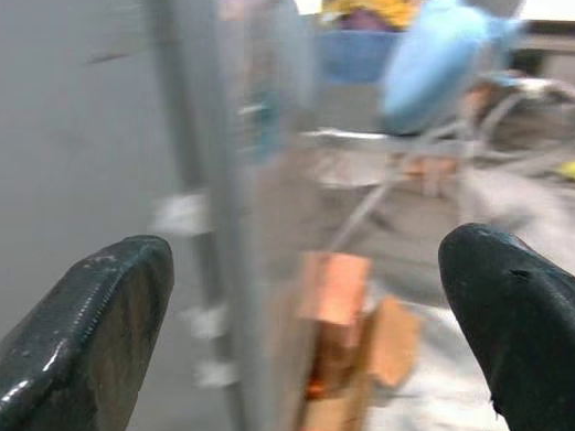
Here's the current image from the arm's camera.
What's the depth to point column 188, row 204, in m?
0.340 m
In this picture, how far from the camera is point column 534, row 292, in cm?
6.9 cm
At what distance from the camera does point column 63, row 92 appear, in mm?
305 mm
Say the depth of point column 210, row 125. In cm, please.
29.9 cm
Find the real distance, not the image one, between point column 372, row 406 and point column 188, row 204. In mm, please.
765 mm
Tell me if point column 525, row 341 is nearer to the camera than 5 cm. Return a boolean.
False
